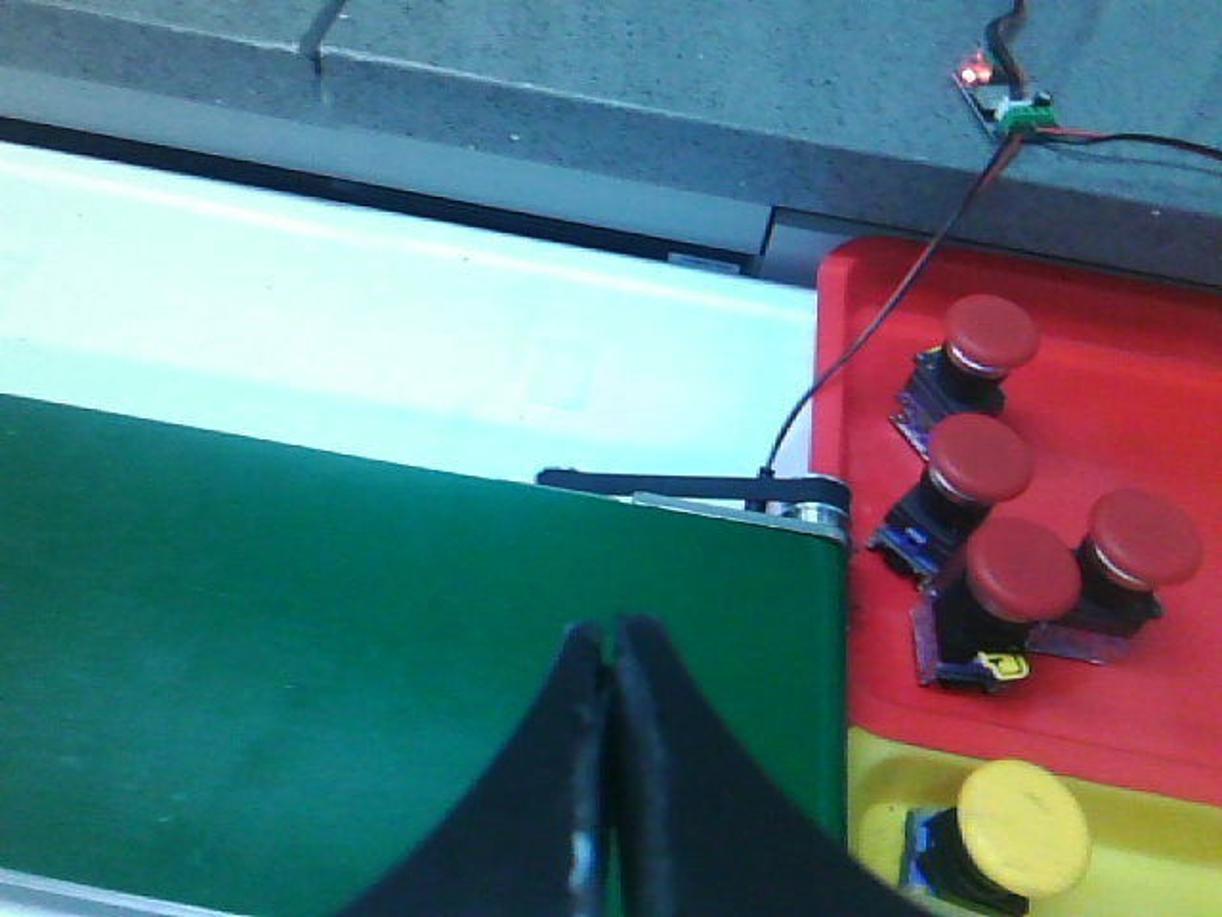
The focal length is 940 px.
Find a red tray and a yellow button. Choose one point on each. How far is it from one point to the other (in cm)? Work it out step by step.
Red tray: pixel (1117, 400), depth: about 46.6 cm
Yellow button: pixel (1024, 830), depth: about 26.9 cm
Gap across the image: about 18.6 cm
Depth gap = 46.6 - 26.9 = 19.7 cm
Total distance = sqrt(gap across the image^2 + depth gap^2) = sqrt(18.6^2 + 19.7^2) = 27.1 cm
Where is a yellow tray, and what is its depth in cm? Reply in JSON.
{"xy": [1156, 864], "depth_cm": 33.8}
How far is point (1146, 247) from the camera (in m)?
0.428
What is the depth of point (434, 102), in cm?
43.3
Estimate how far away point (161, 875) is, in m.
0.253
